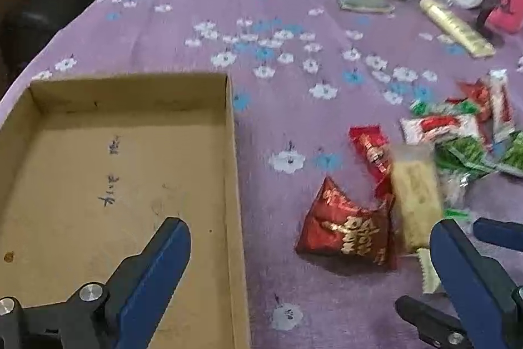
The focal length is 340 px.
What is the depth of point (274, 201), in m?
0.24
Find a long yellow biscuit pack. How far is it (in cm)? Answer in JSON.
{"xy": [418, 195], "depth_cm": 23.0}
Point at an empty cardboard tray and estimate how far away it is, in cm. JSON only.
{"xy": [38, 217], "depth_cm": 18.6}
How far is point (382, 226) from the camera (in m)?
0.20
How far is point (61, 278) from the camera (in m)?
0.16
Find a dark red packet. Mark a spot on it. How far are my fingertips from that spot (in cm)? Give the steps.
Where the fingertips would meet: pixel (309, 216), depth ≈ 13.1 cm
Dark red packet: pixel (349, 228), depth ≈ 19.7 cm
Forward = object depth - fingertip depth = 19.7 - 13.1 = 6.6 cm
Right of the fingertips ≈ 2.4 cm
Down from the fingertips ≈ 2.6 cm
Straight-line distance = sqrt(forward^2 + right^2 + down^2) = sqrt(6.6^2 + 2.4^2 + 2.6^2) = 7.5 cm
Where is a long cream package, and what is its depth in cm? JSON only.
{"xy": [454, 25], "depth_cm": 45.5}
